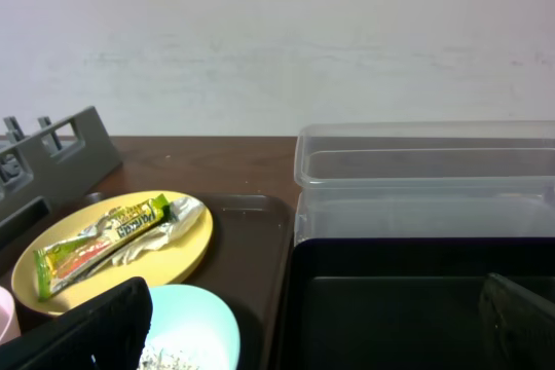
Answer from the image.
Operator: Pushing it toward the image centre, which direction does the black tray at column 380, row 313 go: left or right?
Robot: left
Operator: If I poke the yellow-green snack wrapper on its left side, will it slide toward the centre of the photo?
Robot: yes
Operator: For someone being photographed and looking back at this camera, is the yellow-green snack wrapper on their right or left?
Robot: right
Operator: If the goal is to get the black tray at column 380, row 313 farther from the photo's vertical midline, should I tap its right or left side?
Robot: left
